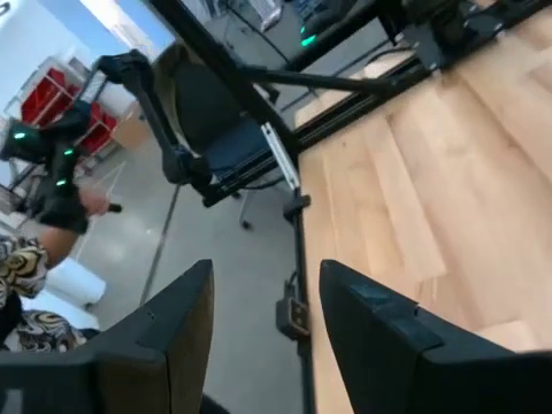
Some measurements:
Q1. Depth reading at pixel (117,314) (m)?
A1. Estimated at 2.66 m.

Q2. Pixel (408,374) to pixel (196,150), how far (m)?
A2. Estimated: 2.28 m.

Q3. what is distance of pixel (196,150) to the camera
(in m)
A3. The camera is 2.25 m from pixel (196,150).

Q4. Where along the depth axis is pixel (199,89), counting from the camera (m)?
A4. Approximately 2.07 m.

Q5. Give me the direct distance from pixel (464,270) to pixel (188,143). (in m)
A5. About 1.99 m, straight-line.

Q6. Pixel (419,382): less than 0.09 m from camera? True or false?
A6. true

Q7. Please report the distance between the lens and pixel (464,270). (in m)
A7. Pixel (464,270) sits about 0.46 m away.

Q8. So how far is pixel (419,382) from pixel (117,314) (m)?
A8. ~2.96 m

